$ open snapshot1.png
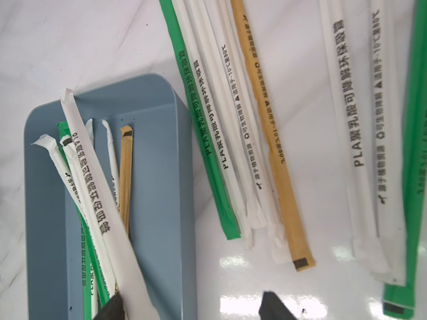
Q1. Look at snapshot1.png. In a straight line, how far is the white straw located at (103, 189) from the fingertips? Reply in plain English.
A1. Straight-line range from the fingertips to the white straw located at (103, 189): 7.1 centimeters.

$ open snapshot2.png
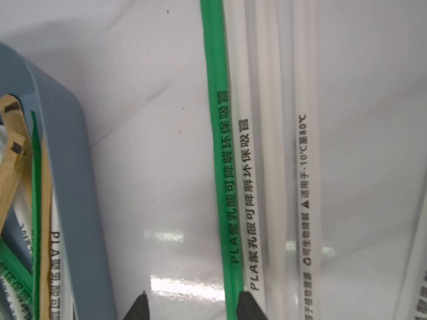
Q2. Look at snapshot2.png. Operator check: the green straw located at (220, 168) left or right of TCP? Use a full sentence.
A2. To center on the green straw located at (220, 168), the arm must translate right.

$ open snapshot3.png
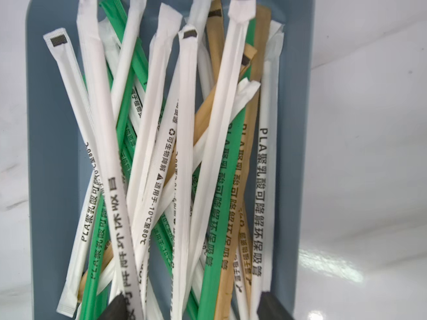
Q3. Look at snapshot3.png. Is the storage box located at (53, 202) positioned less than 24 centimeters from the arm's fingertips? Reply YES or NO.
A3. YES.

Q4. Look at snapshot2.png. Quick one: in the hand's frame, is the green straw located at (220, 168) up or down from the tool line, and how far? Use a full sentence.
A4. In the wrist view, the vertical jog that puts the tool tip in line with the green straw located at (220, 168) is 4.1 centimeters up.

